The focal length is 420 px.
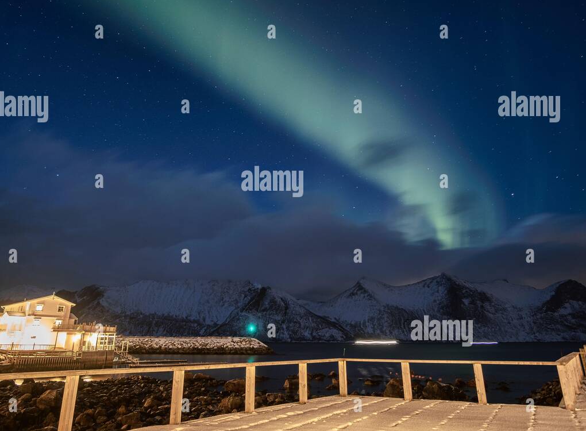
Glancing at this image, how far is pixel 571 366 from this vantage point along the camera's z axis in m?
12.1

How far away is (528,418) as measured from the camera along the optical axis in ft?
27.9

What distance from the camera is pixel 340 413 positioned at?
9.00 metres

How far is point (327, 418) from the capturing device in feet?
27.4

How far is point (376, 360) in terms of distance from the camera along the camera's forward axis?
42.2 feet

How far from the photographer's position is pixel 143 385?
117 feet

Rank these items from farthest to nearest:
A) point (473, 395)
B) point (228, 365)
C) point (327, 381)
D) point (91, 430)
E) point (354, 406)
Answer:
1. point (327, 381)
2. point (473, 395)
3. point (91, 430)
4. point (354, 406)
5. point (228, 365)

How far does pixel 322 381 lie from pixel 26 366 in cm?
2958

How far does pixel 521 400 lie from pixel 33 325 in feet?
172

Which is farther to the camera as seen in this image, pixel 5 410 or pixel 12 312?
pixel 12 312

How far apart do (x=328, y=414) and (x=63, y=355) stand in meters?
40.3

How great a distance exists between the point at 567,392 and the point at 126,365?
47495mm

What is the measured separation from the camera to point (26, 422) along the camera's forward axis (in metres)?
18.5

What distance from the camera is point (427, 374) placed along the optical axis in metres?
67.1

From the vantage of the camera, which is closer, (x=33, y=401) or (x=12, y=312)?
(x=33, y=401)

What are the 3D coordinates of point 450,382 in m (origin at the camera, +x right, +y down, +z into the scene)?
(18.46, 19.67, 50.68)

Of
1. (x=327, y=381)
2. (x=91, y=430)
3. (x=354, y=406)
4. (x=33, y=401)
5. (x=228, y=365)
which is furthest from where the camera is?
(x=327, y=381)

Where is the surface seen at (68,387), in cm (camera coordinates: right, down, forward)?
(-326, 248, 593)

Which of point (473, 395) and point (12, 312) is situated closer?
point (473, 395)

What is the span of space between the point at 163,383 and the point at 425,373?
46.2 meters

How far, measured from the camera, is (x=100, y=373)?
9.30 metres

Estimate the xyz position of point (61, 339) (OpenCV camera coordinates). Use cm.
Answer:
(-2930, 1561, 5156)

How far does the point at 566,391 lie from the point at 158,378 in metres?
58.5
